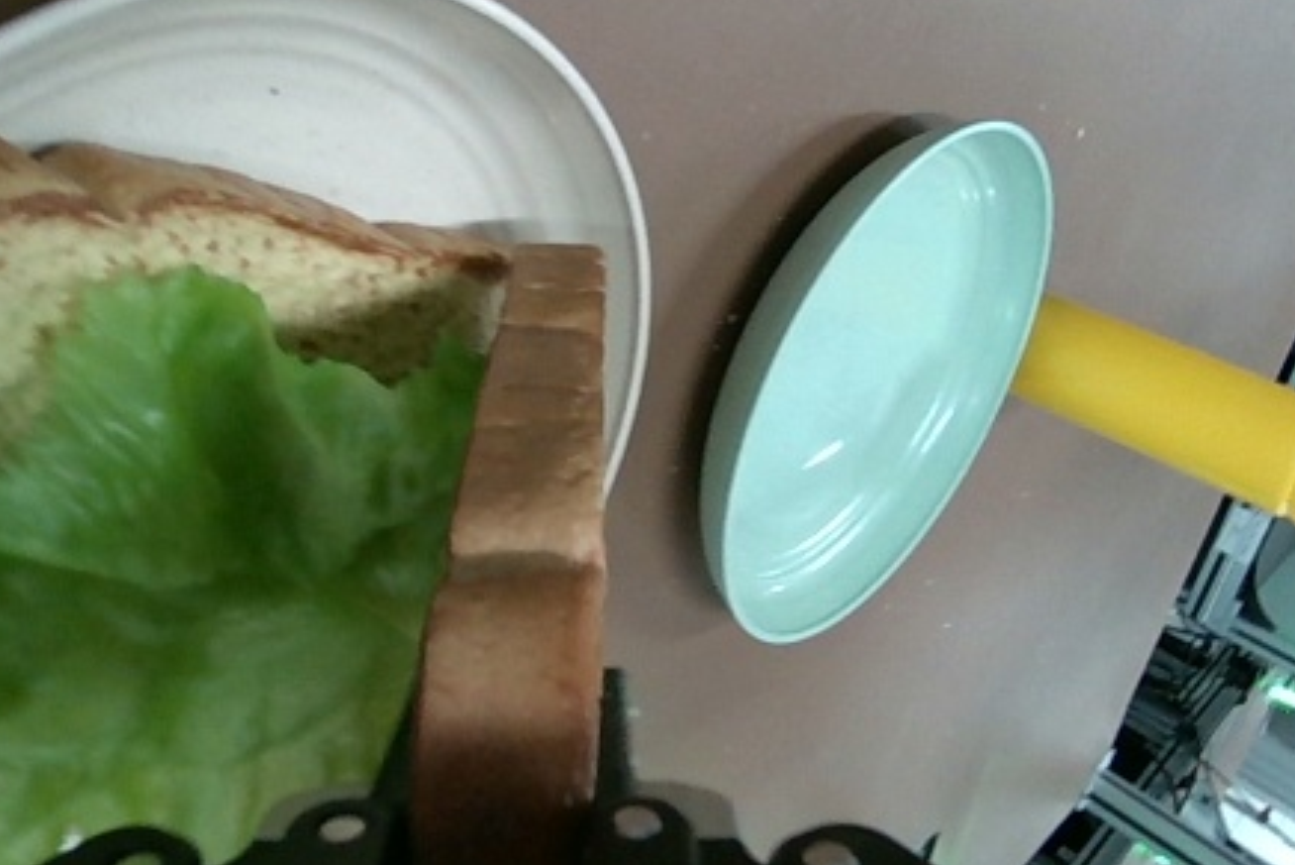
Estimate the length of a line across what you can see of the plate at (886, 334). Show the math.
True size ≈ 19.2 cm
Edge pixels: (737, 616), (1006, 122)
Size in the image = √((1006 − 737)² + (616 − 122)²) = 562 px
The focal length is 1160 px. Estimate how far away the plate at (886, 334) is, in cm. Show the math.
Depth = focal length × true size ÷ size in the image = 1160 × 19.2 ÷ 562 = 39.6 cm
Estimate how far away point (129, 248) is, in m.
0.179
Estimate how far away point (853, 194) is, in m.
0.354
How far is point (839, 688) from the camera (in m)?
0.568
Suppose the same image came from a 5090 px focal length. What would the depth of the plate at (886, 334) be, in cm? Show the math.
Depth = focal length × true size ÷ size in the image = 5090 × 19.2 ÷ 562 = 173.9 cm
